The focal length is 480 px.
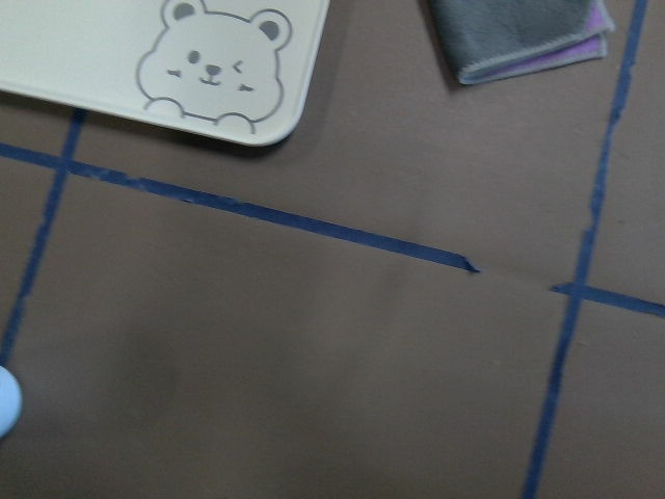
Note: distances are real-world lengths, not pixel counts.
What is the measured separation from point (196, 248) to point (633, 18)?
1.247ft

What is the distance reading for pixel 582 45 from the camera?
0.366 m

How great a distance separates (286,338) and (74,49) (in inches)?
10.82

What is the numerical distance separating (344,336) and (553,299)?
6.14 inches

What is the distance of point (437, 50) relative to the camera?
1.213 feet

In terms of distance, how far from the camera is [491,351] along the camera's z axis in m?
0.351

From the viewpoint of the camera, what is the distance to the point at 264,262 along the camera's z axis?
1.170 feet

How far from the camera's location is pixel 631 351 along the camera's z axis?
350 mm

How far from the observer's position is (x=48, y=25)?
1.216 ft

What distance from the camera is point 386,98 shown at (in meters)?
0.367

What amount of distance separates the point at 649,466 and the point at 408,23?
0.373 m

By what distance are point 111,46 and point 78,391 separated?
26.1cm

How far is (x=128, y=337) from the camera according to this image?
1.156ft

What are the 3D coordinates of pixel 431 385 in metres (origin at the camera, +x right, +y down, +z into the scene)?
(0.071, 0.100, 0.349)

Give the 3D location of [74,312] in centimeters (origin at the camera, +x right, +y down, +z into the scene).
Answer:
(-19.1, 4.7, 35.4)

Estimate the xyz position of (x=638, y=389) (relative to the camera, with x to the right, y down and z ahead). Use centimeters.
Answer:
(22.2, 10.3, 34.8)

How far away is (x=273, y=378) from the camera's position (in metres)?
0.350

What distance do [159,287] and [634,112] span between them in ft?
1.251
